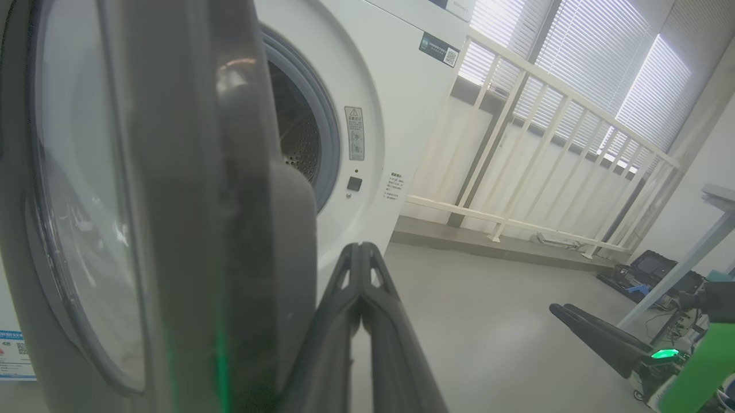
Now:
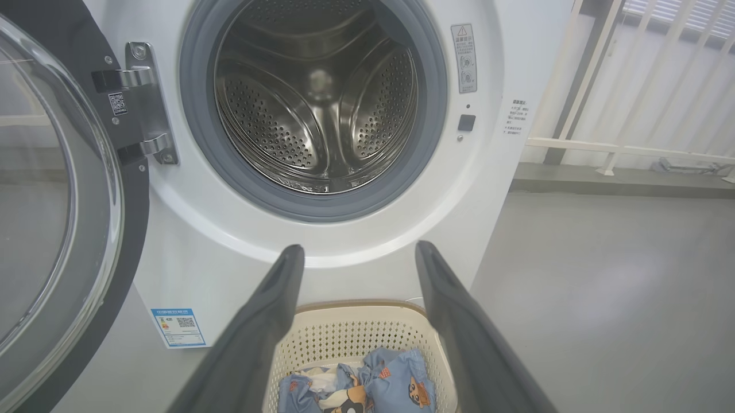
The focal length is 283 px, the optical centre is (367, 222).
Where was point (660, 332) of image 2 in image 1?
[518, 380]
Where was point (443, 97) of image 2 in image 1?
[335, 160]
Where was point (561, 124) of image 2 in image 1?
[461, 195]
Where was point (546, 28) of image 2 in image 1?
[418, 123]
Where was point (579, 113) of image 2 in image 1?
[475, 187]
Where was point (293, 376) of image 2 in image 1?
out of view
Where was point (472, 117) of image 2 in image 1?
[359, 180]
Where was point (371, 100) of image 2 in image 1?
[292, 144]
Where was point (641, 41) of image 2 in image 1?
[524, 138]
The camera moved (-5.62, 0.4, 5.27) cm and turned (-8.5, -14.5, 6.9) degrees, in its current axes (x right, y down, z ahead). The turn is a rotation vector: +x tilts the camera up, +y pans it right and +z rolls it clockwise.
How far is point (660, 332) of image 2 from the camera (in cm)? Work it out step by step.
Same point in image 1: (518, 380)
Lens distortion: too large to triangulate
Estimated depth ≈ 70.0 cm
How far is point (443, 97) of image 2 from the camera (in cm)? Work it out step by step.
Same point in image 1: (335, 160)
Lens distortion: small
Without the rotation = (335, 160) rotated by (8.5, 14.5, -6.9) degrees = (397, 114)
Parallax in x = 397 - 443 = -46 px
Pixels from centre = 397 - 367 = 30 px
Depth = (focal length · move right - pixels from centre · move ahead) / parallax = (283 · (-5.62) - 30 · 5.27) / (-46) = (-1590.46 - 158.1) / (-46) = -1748.56 / (-46) = 38.0 cm
